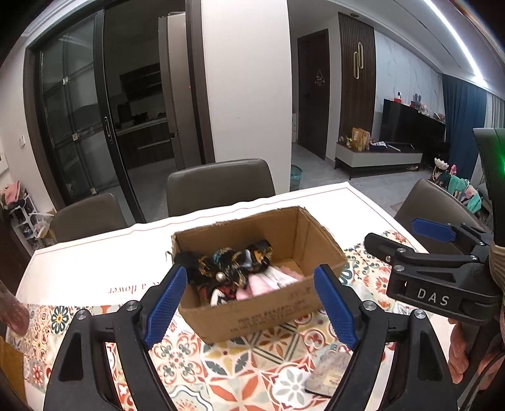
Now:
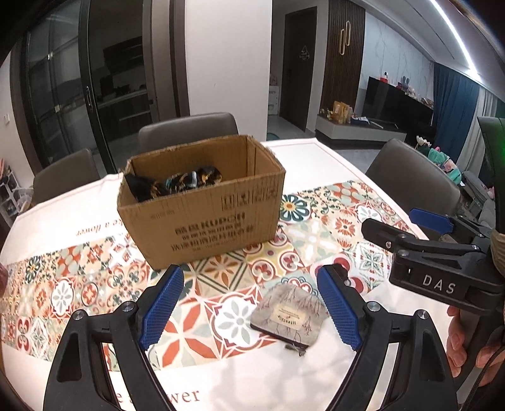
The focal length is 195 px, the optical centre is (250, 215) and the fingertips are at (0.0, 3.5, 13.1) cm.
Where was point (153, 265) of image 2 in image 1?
[207, 341]
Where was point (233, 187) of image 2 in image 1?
[301, 284]
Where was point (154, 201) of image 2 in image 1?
[222, 304]
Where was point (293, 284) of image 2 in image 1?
[342, 350]
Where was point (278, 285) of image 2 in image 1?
[330, 354]
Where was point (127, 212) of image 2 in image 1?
[192, 313]
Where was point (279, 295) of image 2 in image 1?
[332, 364]
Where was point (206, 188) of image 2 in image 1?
[276, 288]
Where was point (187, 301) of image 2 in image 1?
[244, 373]
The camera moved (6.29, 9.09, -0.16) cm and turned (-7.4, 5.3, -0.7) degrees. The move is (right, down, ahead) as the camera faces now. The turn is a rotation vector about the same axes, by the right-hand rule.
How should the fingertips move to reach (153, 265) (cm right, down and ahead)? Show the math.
In image 1: (207, 341)
Lens distortion: too large to triangulate
Depth by eye ≈ 28.9 cm
Right of the camera ≈ -16.1 cm
Down from the camera ≈ 8.3 cm
From the fingertips = (right, down, depth) - fingertips = (-16.1, 8.3, 28.9) - (0.0, 3.5, 13.1) = (-16.1, 4.8, 15.8) cm
Would closing now pinch that exact spot? no
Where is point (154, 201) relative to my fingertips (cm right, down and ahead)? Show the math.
In image 1: (222, 304)
Lens distortion: too large to triangulate
Depth by eye ≈ 21.1 cm
Right of the camera ≈ -11.4 cm
Down from the camera ≈ -1.6 cm
From the fingertips = (right, down, depth) - fingertips = (-11.4, -1.6, 21.1) - (0.0, 3.5, 13.1) = (-11.4, -5.1, 8.0) cm
Would closing now pinch that exact spot? no
